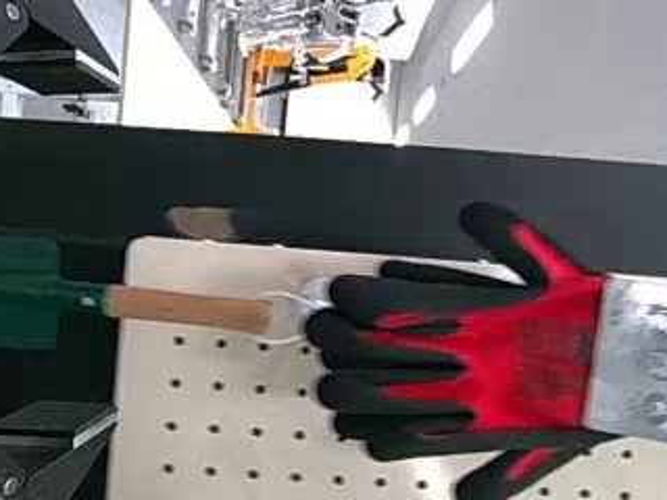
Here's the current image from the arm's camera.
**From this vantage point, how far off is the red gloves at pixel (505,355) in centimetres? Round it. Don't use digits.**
twenty-two centimetres

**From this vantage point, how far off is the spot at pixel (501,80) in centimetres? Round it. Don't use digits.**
three hundred sixty-four centimetres

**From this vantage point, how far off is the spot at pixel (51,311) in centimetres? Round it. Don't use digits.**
twenty-six centimetres

